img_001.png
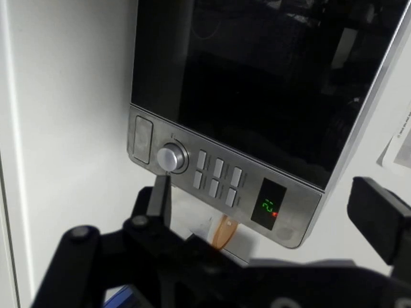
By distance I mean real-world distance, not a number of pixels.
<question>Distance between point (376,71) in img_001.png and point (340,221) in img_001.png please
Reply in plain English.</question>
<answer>Going straight from point (376,71) in img_001.png to point (340,221) in img_001.png covers 22.1 inches.</answer>
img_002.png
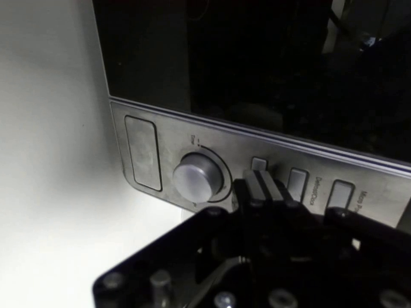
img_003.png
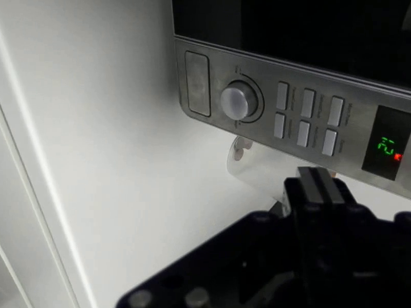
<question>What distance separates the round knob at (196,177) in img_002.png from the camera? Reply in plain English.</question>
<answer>The round knob at (196,177) in img_002.png lies at roughly 7.3 inches from the camera.</answer>
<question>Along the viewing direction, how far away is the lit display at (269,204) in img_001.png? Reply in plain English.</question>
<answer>The camera is separated from the lit display at (269,204) in img_001.png by 12.9 inches.</answer>
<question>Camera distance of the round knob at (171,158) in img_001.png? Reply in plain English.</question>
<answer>The round knob at (171,158) in img_001.png appears at a camera distance of 14.6 inches.</answer>
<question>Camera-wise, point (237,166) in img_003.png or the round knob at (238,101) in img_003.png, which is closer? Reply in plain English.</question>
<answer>Depth-wise, of point (237,166) in img_003.png and the round knob at (238,101) in img_003.png, the nearer is the round knob at (238,101) in img_003.png.</answer>
